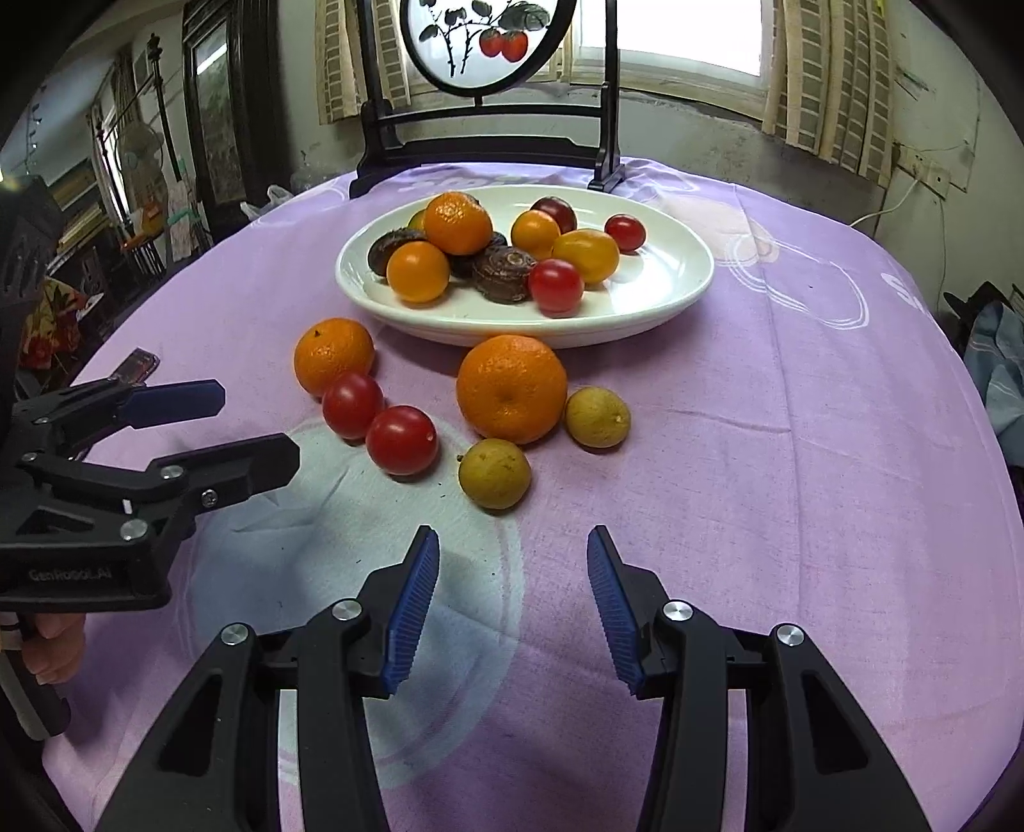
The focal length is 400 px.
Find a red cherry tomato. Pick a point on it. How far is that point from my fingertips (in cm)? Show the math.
Where the fingertips would meet: at (517, 544), depth ≈ 12.9 cm
Red cherry tomato: at (403, 443), depth ≈ 14.7 cm
Forward = object depth − fingertip depth = 14.7 − 12.9 = 1.8 cm
Right of the fingertips ≈ -4.3 cm
Down from the fingertips ≈ -3.4 cm
Straight-line distance = √(forward² + right² + down²) = √(1.8² + (-4.3)² + (-3.4)²) = 5.8 cm
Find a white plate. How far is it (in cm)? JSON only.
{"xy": [659, 281], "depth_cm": 23.9}
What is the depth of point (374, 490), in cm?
15.7
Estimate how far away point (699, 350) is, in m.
0.206
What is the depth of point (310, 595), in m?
0.127
